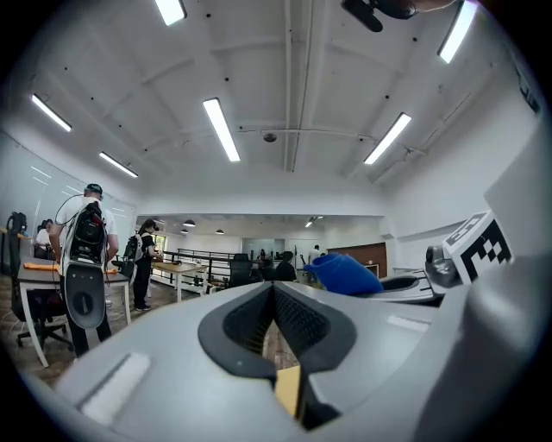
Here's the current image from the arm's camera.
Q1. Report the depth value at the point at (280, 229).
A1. 5065 mm

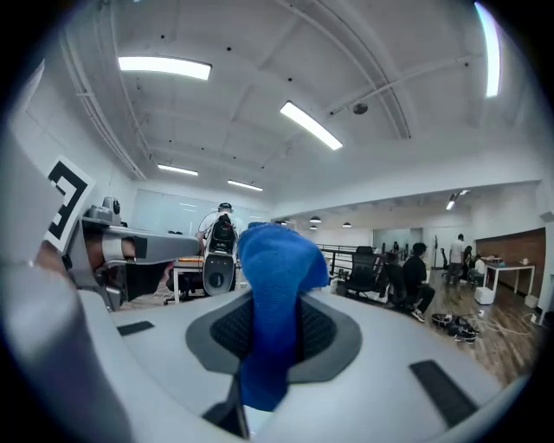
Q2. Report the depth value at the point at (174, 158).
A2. 3433 mm

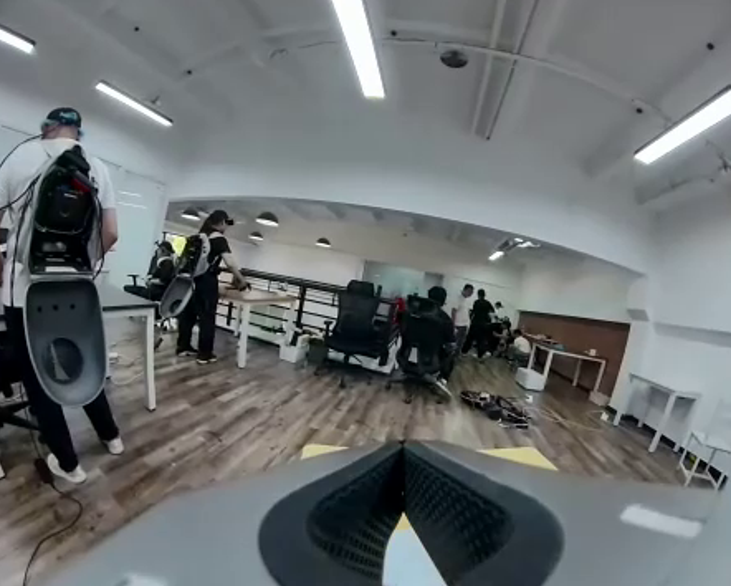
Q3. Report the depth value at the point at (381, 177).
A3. 3199 mm

